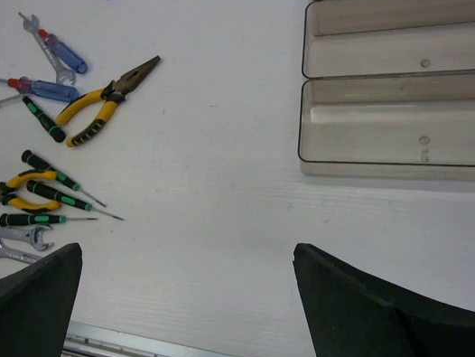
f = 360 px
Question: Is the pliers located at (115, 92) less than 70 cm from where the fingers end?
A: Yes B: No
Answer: A

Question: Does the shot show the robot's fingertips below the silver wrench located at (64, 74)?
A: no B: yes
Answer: B

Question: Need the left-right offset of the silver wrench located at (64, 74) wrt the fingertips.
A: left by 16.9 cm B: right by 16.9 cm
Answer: A

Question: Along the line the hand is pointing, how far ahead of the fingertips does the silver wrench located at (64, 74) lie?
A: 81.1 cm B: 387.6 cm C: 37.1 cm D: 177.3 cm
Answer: C

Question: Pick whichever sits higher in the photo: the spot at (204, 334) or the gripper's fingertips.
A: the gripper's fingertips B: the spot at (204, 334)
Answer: A

